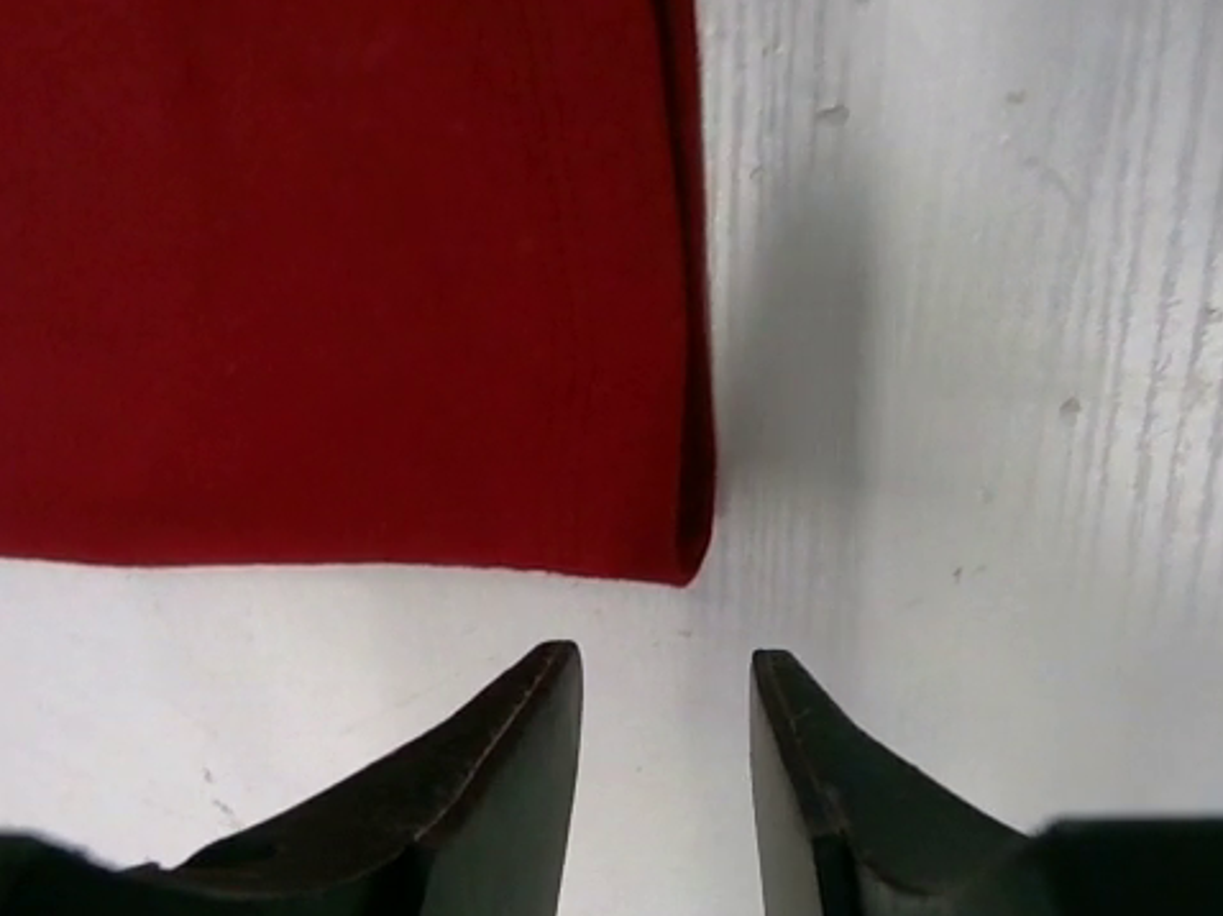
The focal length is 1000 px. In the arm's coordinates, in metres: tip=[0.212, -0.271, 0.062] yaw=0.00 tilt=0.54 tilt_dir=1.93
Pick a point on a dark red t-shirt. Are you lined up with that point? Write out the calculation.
Dark red t-shirt: at (277, 231)
Where the gripper would land: (721, 559)
Error right in the picture ≈ -0.079 m
Error up in the picture ≈ 0.059 m
Picture right, in the arm's axes = (cos(yaw), sin(yaw)) = (cos(0.00), sin(0.00)) = (1.000, 0.000)
Picture up, in the arm's axes = (-sin(yaw), cos(yaw)) = (0.000, 1.000)
Move = error right × picture right + error up × picture up = -0.079 × (1.000, 0.000) + 0.059 × (0.000, 1.000) = (-0.079, 0.059) m
New position = tip + move = (0.212, -0.271) + (-0.079, 0.059) = (0.133, -0.212) m
Length of the move = √((-0.079)² + 0.059²) = 0.099 m
Lined up (within 0.02 m)? 0.099 ≥ 0.02, so no
